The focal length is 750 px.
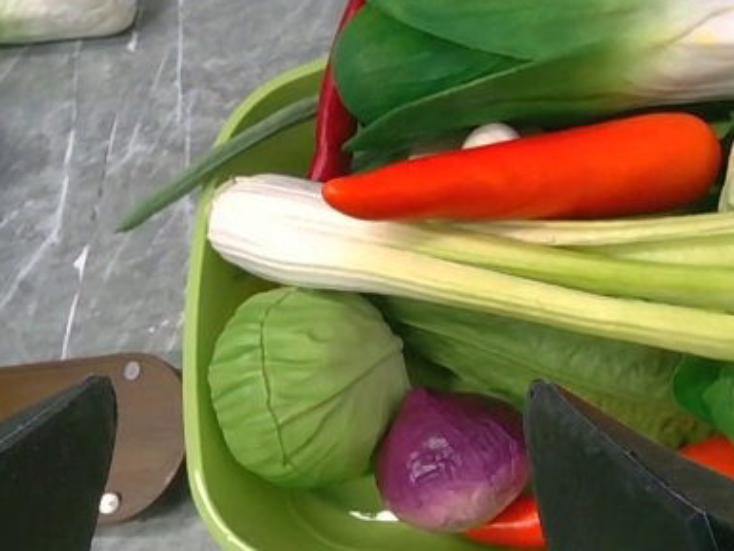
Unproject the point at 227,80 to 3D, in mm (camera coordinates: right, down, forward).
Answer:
(-104, -144, 556)

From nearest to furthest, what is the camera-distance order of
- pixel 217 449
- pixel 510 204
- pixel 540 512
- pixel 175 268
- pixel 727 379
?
pixel 540 512 → pixel 727 379 → pixel 510 204 → pixel 217 449 → pixel 175 268

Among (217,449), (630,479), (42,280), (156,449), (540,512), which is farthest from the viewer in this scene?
(42,280)

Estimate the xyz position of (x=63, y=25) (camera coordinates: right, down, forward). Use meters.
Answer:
(-0.244, -0.201, 0.599)

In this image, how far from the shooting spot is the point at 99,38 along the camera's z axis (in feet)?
2.053

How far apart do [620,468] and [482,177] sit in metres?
0.229

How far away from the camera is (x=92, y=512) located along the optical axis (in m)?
0.134

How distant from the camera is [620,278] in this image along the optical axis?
29.8 cm

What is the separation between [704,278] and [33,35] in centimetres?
56.2

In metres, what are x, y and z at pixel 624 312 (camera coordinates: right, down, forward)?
(0.100, 0.015, 0.292)

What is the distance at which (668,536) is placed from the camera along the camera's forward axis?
8.3 cm

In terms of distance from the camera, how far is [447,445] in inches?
12.47

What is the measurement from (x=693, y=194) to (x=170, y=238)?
0.331 metres

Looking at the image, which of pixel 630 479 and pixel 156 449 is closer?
pixel 630 479

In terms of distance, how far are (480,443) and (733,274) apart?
119 mm

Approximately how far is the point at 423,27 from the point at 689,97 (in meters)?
0.132

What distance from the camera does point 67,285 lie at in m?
0.525

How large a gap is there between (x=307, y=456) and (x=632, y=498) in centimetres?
25.3

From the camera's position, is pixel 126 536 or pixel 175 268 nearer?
pixel 126 536

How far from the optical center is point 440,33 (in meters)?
0.328

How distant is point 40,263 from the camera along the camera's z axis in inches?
21.38

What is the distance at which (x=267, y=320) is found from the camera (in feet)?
1.106
